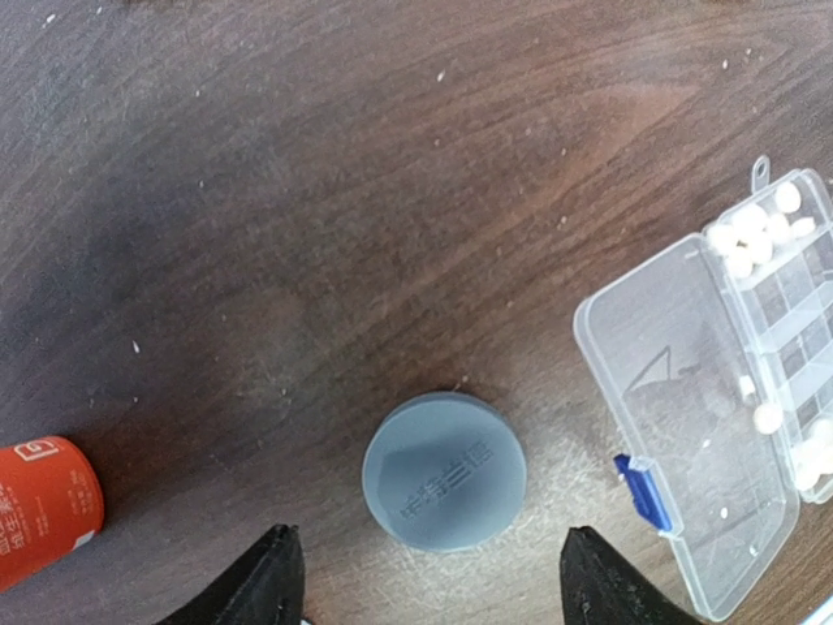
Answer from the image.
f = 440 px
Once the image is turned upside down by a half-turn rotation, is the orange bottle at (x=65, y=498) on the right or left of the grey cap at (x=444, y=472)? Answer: right
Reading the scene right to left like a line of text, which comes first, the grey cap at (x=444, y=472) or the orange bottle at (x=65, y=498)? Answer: the grey cap
